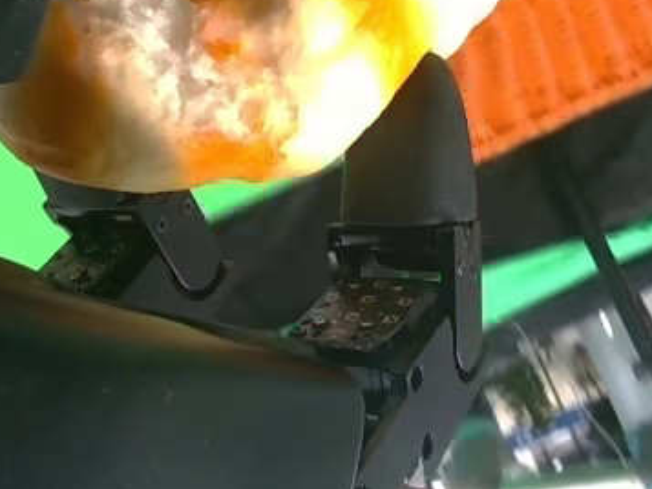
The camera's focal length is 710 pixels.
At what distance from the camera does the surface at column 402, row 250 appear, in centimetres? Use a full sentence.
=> The distance from the camera to the surface at column 402, row 250 is 12.1cm.
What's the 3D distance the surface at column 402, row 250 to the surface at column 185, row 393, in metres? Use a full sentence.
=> The actual distance between the surface at column 402, row 250 and the surface at column 185, row 393 is close to 0.062m.
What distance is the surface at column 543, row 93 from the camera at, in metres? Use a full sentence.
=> Relative to the camera, the surface at column 543, row 93 sits at a depth of 0.402m.
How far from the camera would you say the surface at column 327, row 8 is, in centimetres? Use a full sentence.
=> The distance from the camera to the surface at column 327, row 8 is 9.4cm.
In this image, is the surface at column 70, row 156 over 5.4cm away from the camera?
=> Yes.
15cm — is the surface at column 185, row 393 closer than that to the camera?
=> Yes.
